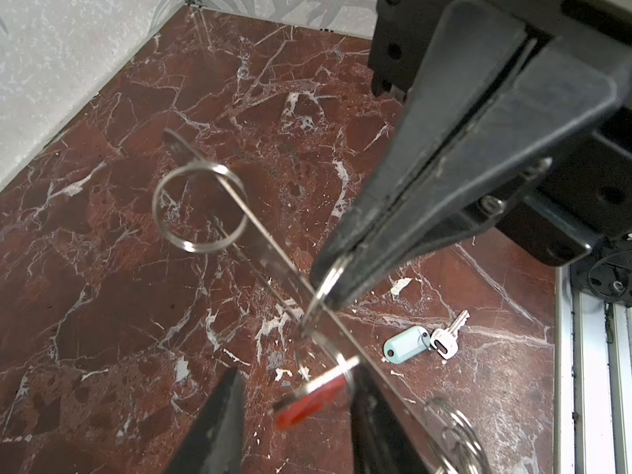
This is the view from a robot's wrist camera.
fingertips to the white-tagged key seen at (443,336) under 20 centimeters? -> No
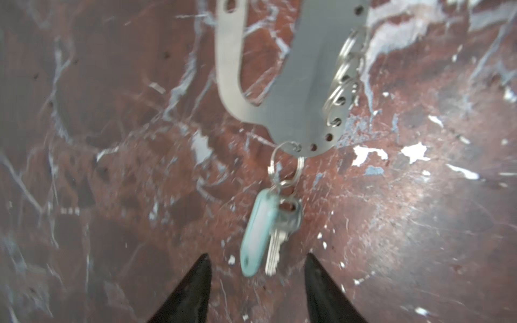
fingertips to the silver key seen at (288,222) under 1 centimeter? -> No
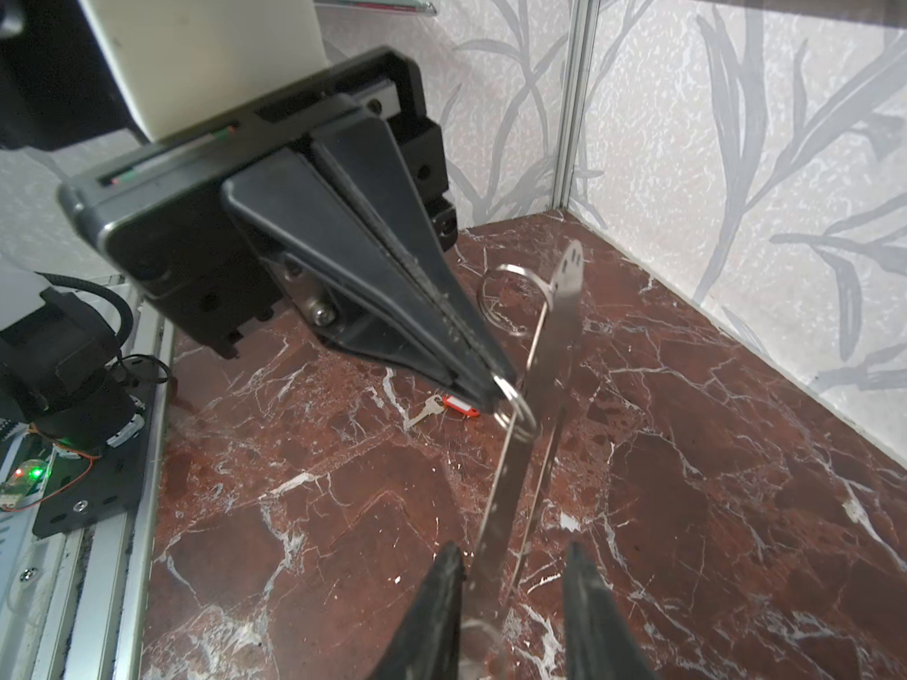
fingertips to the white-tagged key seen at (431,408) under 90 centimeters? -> Yes
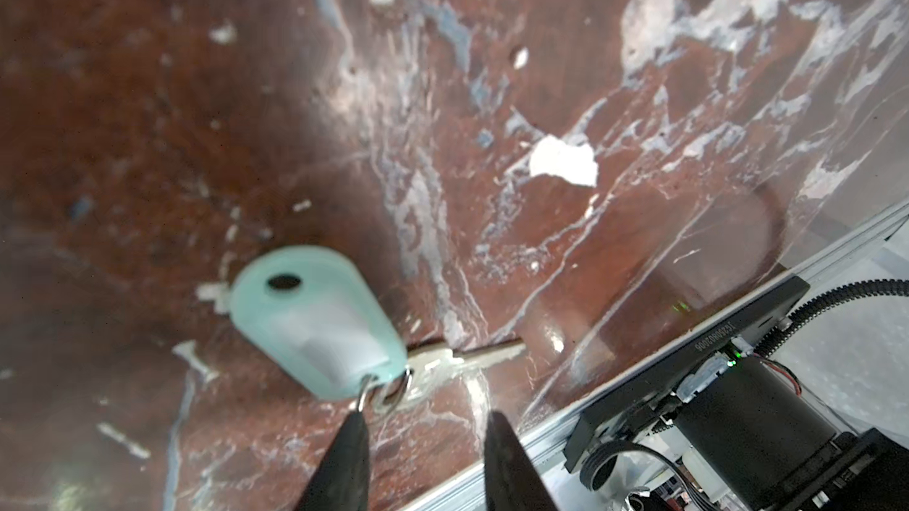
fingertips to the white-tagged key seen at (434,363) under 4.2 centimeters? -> Yes
